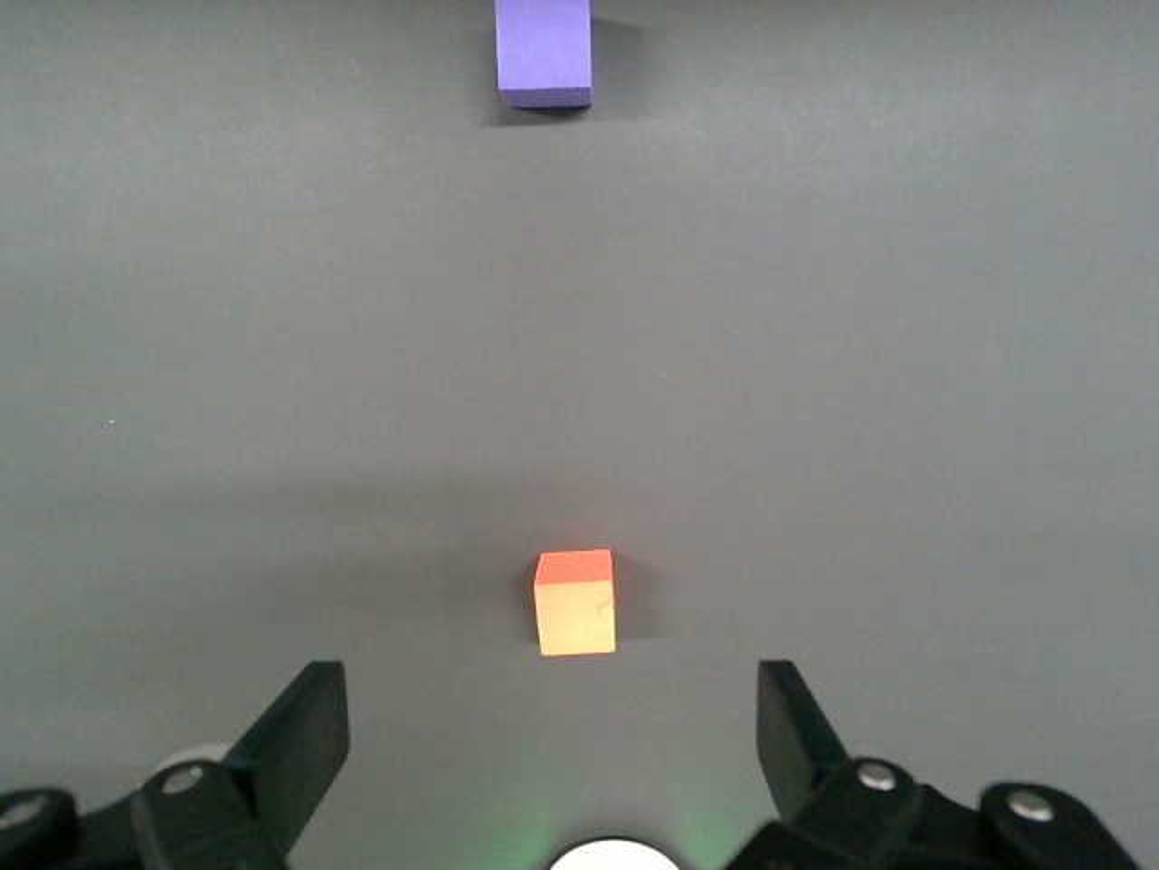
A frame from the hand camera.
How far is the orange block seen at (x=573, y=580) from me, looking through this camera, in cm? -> Around 55.9 centimetres.
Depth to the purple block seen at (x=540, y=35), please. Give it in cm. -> Close to 45.2 centimetres.
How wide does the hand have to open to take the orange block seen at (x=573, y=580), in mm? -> Probably around 60 millimetres.
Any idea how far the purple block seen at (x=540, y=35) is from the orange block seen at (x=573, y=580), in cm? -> ~39.1 centimetres
